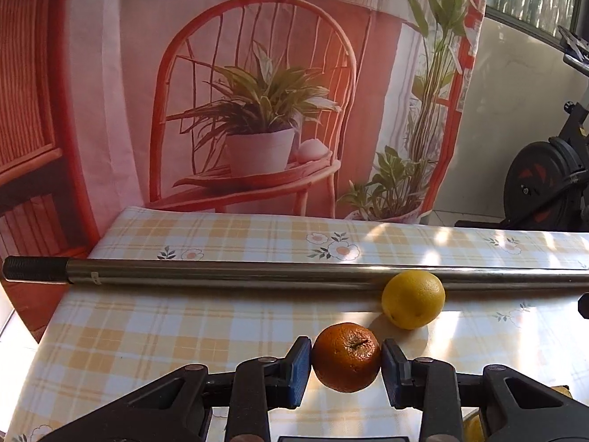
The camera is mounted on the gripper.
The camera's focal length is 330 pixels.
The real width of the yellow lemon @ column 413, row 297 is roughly 2.4 inches.
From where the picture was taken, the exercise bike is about 43.6 inches away.
